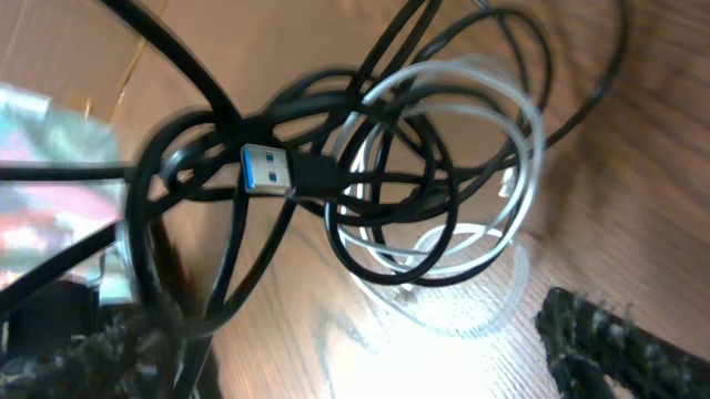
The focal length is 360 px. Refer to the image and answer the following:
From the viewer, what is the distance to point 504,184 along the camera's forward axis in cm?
23.4

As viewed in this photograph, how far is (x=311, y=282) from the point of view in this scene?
0.327 metres

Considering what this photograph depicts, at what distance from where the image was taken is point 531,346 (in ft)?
0.683

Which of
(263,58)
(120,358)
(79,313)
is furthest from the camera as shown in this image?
(263,58)

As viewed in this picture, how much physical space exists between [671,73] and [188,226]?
502 mm

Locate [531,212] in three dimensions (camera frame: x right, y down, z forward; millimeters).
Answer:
(111, 9, 221)

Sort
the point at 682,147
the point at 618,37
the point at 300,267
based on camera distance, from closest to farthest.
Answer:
1. the point at 682,147
2. the point at 618,37
3. the point at 300,267

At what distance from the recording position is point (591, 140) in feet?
0.682

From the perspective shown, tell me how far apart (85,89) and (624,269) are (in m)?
0.920

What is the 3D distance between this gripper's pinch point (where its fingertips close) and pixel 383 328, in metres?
0.189

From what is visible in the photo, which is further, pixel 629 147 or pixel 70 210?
pixel 70 210

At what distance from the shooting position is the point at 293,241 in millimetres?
351

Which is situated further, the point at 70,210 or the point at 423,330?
the point at 70,210

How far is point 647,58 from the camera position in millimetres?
199

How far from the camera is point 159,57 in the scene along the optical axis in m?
0.671

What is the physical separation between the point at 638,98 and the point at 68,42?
0.872 meters

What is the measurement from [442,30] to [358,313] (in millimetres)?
235

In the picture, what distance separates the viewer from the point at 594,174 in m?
0.204

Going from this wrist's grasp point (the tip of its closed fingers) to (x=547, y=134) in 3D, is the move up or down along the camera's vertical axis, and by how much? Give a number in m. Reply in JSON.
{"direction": "up", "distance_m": 0.074}

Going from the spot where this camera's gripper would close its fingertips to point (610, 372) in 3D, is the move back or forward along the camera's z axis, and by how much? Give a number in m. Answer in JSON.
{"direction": "back", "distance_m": 0.025}

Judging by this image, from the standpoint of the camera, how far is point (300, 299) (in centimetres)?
33.2

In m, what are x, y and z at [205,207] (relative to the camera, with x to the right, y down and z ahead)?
(-0.189, 0.013, 0.465)

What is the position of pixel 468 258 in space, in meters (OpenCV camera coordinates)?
(0.078, 0.041, 0.240)

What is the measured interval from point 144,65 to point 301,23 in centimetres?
47.5

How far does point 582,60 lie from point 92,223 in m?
1.129

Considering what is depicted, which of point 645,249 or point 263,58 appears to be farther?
point 263,58

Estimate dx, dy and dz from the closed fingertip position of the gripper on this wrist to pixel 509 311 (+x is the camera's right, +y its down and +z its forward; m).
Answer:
(0.097, 0.035, 0.124)
